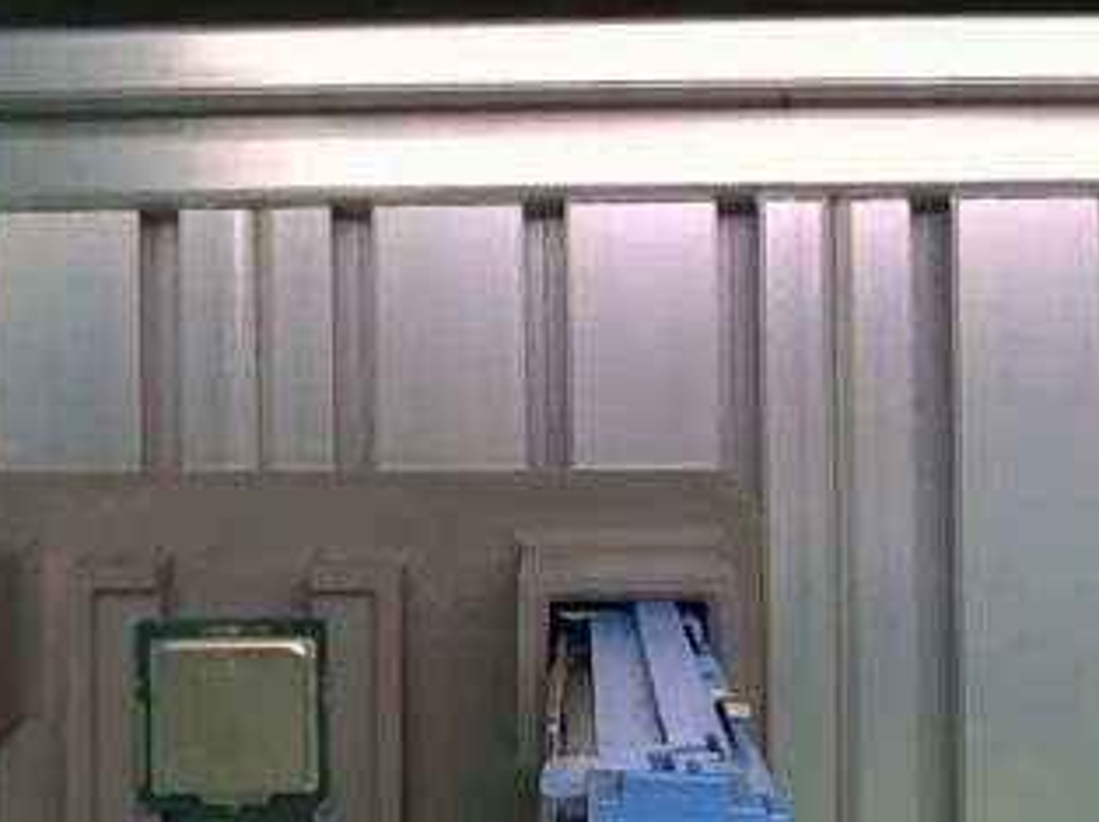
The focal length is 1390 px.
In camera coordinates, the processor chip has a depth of 26.4 cm.
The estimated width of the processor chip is 3.5 cm.
